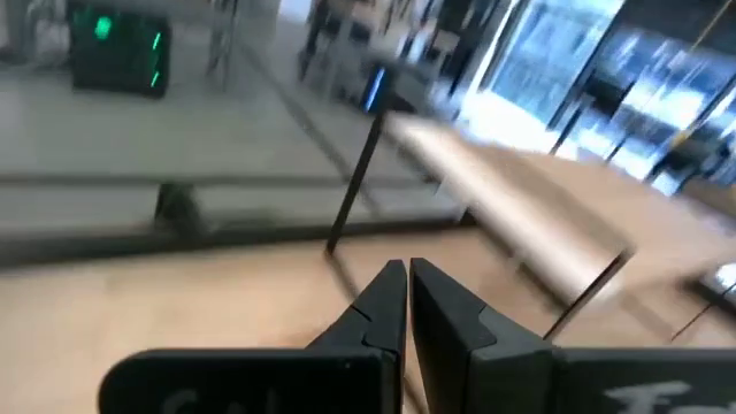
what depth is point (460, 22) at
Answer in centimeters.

364.6 centimeters

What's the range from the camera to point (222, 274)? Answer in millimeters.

310 millimeters

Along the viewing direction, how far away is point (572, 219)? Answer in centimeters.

26.5 centimeters

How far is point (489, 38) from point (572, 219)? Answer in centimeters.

438.9 centimeters

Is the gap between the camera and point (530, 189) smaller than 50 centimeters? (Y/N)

Y

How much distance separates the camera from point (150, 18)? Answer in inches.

85.1 inches

